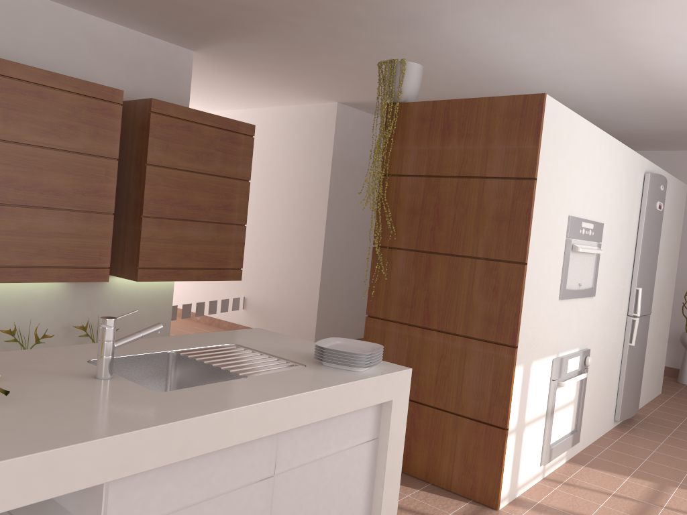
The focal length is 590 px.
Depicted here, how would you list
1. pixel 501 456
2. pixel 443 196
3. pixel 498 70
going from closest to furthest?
pixel 501 456, pixel 443 196, pixel 498 70

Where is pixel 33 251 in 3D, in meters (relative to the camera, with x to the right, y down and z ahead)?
(-1.76, -0.03, 3.38)

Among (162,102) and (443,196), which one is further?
(162,102)

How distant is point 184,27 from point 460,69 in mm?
1926

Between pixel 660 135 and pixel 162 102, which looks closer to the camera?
pixel 162 102

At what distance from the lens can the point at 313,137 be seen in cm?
599

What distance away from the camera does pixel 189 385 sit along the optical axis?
2038 millimetres

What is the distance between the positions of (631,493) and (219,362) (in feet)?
8.24

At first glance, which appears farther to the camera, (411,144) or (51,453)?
(411,144)

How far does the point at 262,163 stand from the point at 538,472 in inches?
171

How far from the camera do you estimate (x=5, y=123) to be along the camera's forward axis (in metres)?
3.19

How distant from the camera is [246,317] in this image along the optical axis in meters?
6.56

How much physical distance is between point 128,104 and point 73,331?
61.9 inches

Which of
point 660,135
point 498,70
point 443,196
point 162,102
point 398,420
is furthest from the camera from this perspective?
point 660,135

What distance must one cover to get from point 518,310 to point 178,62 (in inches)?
122

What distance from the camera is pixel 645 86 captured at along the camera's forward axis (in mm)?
4255

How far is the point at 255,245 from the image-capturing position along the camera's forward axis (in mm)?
6498

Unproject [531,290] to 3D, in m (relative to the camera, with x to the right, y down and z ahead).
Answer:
(0.91, 0.16, 2.89)

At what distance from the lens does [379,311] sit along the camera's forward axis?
3.33 meters

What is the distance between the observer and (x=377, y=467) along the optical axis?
2.13 metres

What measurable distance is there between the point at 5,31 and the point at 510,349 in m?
3.35

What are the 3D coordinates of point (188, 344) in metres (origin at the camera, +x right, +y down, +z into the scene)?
(-0.57, 0.32, 2.21)

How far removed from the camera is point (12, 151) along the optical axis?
324 cm
